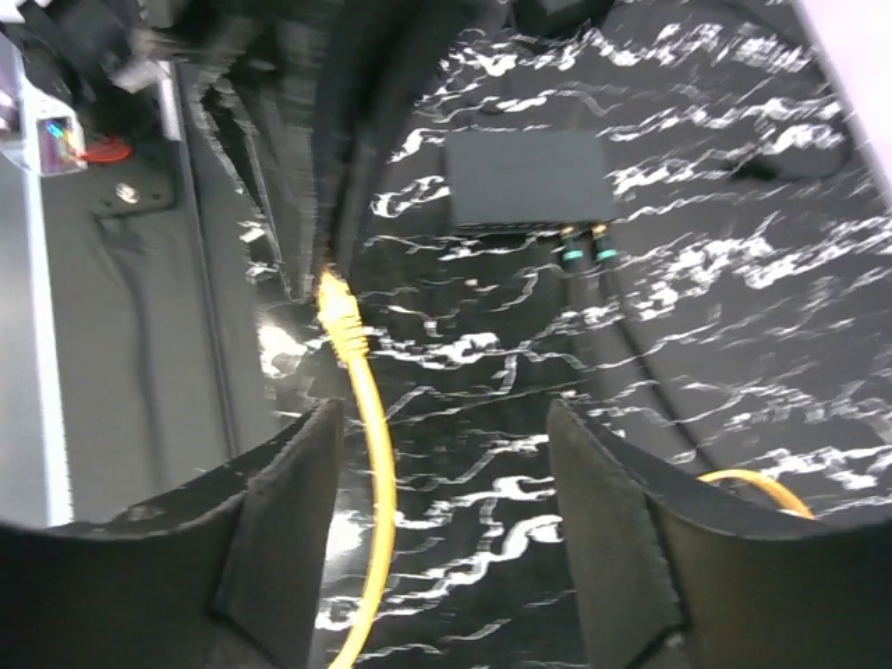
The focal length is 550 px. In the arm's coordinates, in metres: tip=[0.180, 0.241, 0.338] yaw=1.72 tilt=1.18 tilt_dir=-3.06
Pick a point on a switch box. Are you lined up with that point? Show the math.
Switch box: at (526, 179)
Spot straight below the gripper: (389, 478)
Gap right in the image ≈ 0.122 m
Gap up in the image ≈ 0.278 m
Image right, in the arm's axes = (cos(yaw), sin(yaw)) = (cos(1.72), sin(1.72)) = (-0.149, 0.989)
Image up, in the arm's axes = (-sin(yaw), cos(yaw)) = (-0.989, -0.149)
Move = gap right × image right + gap up × image up = 0.122 × (-0.149, 0.989) + 0.278 × (-0.989, -0.149) = (-0.293, 0.079) m
New position = tip + move = (0.180, 0.241) + (-0.293, 0.079) = (-0.113, 0.320) m
Distance to move = √((-0.293)² + 0.079²) = 0.303 m
Lined up (within 0.02 m)? 0.303 ≥ 0.02, so no
